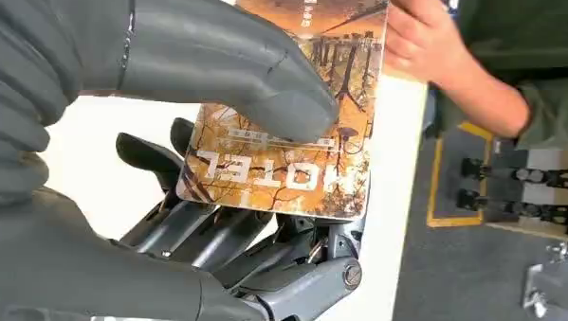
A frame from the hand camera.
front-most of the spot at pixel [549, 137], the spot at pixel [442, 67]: The spot at pixel [442, 67]
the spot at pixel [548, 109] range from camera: 585 millimeters
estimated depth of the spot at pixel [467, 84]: 517 millimeters
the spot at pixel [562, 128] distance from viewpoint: 581 millimeters
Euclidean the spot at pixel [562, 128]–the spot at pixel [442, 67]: 262 millimeters
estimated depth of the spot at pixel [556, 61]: 596 millimeters
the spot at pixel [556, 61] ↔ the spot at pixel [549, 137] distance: 118 millimeters
